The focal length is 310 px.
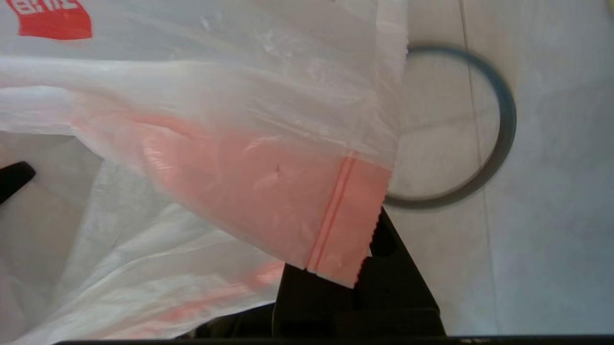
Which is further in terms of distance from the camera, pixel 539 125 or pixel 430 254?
pixel 430 254

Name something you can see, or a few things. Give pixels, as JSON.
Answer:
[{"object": "thin grey hoop", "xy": [503, 143]}]

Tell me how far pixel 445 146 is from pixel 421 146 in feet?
0.114

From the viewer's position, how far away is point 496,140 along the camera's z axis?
1.476 ft

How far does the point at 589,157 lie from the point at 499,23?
238mm

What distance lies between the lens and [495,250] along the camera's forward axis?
20.44 inches

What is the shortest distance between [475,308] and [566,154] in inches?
12.30

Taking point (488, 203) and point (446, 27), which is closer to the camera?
point (446, 27)

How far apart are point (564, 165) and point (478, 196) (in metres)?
0.123

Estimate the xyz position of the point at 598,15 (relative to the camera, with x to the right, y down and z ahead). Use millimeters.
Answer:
(353, -192, 375)

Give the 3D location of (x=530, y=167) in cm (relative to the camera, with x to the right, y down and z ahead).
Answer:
(33.2, -0.7, 45.7)

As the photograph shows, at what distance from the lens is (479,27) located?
39.7 centimetres

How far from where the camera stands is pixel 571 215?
477 mm

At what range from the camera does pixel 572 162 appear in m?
0.445

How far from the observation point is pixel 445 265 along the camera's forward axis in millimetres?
545

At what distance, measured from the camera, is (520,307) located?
0.553 m

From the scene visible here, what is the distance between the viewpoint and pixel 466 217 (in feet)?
1.652
